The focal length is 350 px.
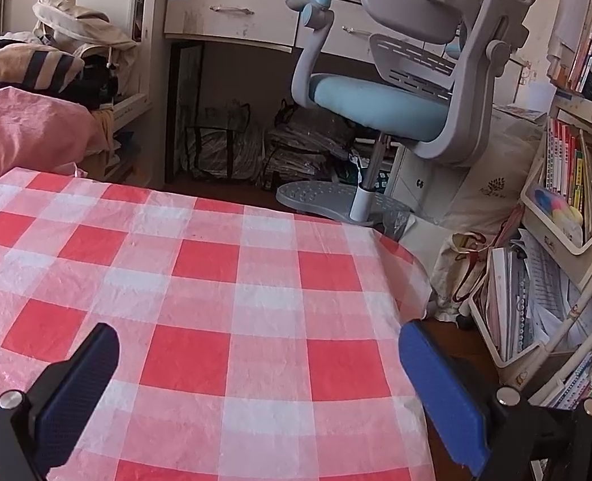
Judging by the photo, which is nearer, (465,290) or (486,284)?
(486,284)

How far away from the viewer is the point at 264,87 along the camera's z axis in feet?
4.739

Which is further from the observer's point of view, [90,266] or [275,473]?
[90,266]

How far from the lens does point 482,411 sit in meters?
0.067

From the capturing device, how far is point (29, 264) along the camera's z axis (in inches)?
9.49

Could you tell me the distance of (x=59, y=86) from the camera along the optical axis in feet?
1.786

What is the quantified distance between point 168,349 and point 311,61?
0.594m

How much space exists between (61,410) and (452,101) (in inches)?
24.15

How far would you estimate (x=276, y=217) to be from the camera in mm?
383

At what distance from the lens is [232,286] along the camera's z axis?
0.283 metres

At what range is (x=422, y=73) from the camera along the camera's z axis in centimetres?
56.4

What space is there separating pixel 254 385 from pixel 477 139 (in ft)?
1.752

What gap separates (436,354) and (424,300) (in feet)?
1.029

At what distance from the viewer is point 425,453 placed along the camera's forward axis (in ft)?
0.592

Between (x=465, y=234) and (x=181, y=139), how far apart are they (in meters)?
1.050

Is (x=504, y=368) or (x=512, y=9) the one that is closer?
(x=512, y=9)

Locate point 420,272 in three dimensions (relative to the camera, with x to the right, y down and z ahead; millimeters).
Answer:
(154, 39, 410)

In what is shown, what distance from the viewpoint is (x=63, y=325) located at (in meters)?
0.207

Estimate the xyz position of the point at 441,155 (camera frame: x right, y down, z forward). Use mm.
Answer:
(253, -142, 548)

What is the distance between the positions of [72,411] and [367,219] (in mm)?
870

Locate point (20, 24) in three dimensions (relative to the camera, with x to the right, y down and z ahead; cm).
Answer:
(-92.4, -75.1, 73.3)

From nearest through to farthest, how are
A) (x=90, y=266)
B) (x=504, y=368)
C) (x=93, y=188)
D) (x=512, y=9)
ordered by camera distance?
(x=90, y=266), (x=93, y=188), (x=512, y=9), (x=504, y=368)

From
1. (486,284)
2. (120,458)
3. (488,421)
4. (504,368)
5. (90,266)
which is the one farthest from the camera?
(486,284)
